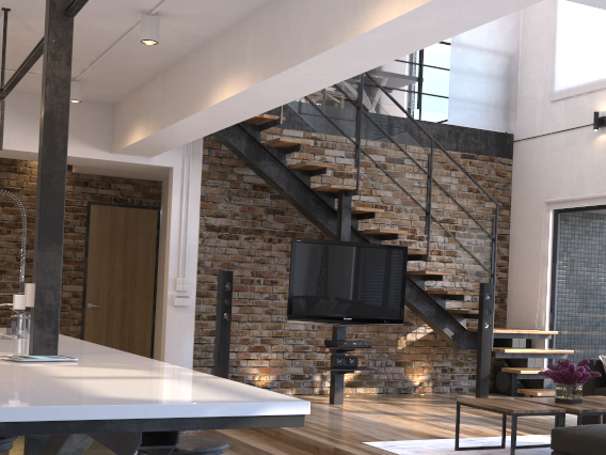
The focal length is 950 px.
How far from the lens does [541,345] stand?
9995mm

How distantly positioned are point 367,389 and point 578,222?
2.81m

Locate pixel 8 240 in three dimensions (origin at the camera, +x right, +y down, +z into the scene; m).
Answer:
(-3.06, 0.15, 10.12)

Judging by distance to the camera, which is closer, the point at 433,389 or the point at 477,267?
the point at 477,267

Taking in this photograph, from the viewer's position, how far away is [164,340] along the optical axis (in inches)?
353

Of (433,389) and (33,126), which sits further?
(433,389)

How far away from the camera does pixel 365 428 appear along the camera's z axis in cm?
718

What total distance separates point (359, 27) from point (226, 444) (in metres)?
2.04

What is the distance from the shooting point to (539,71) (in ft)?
34.2

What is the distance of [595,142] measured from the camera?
9.48 metres

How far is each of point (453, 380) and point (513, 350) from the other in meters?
1.23

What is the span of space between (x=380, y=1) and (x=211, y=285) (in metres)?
5.26

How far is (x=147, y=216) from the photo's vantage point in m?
10.7

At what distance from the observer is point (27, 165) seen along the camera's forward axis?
10.2 m

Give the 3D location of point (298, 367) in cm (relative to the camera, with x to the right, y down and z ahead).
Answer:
(-5, 141, 949)

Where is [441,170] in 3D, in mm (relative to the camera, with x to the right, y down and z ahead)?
(1344, -555, 9166)

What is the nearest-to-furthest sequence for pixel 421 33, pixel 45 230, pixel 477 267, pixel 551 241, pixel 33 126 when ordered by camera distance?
pixel 45 230, pixel 421 33, pixel 33 126, pixel 477 267, pixel 551 241

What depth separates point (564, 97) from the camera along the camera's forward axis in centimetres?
995

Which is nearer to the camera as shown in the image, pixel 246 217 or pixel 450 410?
pixel 450 410

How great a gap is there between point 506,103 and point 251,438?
5.32 metres

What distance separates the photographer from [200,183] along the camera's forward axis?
9.17 m

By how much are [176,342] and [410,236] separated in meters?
2.77

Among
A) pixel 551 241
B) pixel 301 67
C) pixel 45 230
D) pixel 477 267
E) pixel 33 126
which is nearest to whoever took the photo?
pixel 45 230
